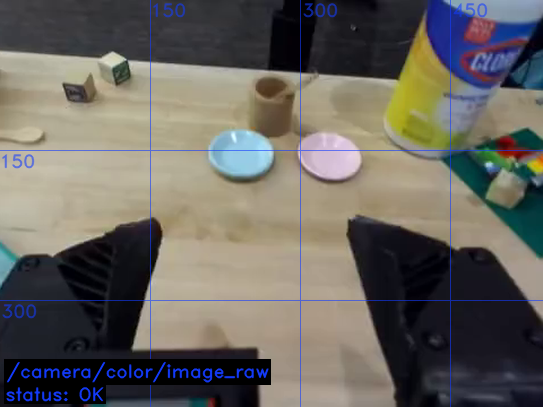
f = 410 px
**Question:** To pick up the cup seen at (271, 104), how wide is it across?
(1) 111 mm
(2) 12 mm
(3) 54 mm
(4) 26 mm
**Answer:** 3

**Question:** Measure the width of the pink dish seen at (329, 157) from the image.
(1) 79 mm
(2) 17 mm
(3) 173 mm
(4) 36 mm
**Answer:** 1

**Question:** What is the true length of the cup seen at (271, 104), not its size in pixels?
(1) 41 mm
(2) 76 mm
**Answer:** 2

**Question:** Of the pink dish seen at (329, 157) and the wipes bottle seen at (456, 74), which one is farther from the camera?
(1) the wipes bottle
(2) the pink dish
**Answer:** 2

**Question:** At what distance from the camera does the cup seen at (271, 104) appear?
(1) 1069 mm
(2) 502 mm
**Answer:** 2

